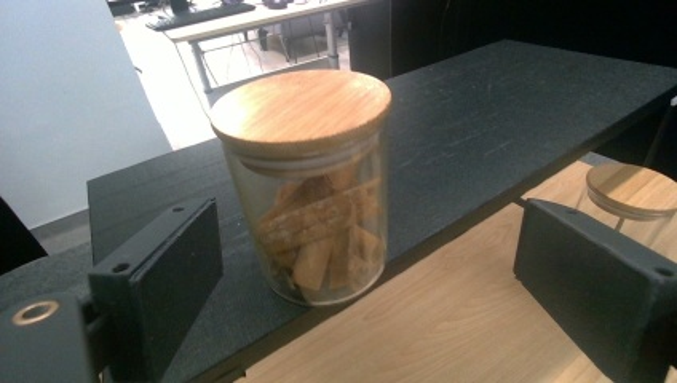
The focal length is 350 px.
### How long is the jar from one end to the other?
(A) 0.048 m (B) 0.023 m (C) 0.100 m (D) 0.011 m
C

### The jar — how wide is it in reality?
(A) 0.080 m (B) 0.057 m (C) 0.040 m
B

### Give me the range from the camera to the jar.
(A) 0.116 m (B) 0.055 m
A

